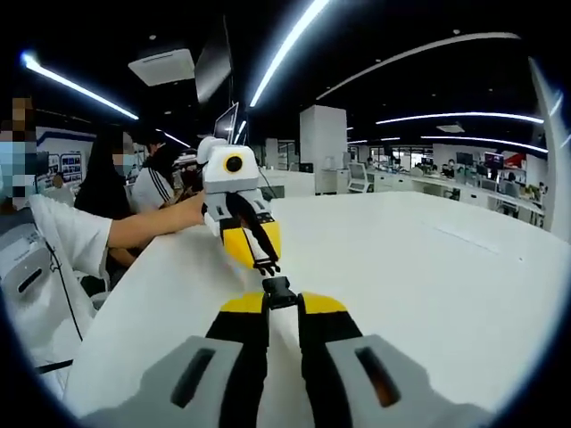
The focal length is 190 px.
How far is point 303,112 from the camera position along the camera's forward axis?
4.846m

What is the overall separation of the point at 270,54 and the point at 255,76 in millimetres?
859

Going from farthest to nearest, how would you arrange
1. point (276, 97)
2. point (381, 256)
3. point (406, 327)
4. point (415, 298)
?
point (276, 97)
point (381, 256)
point (415, 298)
point (406, 327)

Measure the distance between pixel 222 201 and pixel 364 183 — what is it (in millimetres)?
3114

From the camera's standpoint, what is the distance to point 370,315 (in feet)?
0.492

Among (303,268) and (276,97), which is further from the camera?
(276,97)

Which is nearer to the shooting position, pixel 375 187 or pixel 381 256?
pixel 381 256

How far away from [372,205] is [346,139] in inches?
186.70

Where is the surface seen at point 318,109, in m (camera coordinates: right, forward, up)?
(0.899, 4.387, 2.747)

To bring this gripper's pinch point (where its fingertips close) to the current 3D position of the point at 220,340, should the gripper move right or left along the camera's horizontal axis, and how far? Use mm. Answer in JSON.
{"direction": "left", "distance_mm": 37}

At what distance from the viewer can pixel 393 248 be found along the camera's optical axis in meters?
0.287

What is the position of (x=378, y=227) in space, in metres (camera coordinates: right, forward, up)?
(0.210, 0.384, -0.034)

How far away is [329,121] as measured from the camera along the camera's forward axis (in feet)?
14.752

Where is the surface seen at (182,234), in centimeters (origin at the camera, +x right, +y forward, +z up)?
(-21.3, 34.8, -4.6)

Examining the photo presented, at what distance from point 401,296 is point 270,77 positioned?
12.427 ft

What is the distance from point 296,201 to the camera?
2.195 ft

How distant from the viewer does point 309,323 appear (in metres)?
0.076

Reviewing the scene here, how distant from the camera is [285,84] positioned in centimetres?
347.8

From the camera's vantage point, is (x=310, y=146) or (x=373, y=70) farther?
(x=310, y=146)

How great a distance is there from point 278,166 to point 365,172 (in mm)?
3114

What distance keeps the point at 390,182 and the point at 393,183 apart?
6.1 centimetres

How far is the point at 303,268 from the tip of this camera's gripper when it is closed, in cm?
11.9

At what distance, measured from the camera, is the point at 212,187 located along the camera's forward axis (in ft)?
0.798

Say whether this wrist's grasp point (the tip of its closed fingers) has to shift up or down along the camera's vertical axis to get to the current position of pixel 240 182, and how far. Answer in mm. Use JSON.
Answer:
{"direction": "up", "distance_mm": 98}

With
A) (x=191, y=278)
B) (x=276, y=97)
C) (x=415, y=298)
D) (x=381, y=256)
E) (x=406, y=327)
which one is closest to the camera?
(x=406, y=327)

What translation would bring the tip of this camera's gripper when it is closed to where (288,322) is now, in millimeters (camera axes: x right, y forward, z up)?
(-8, 22, -44)

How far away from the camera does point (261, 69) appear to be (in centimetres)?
280.8
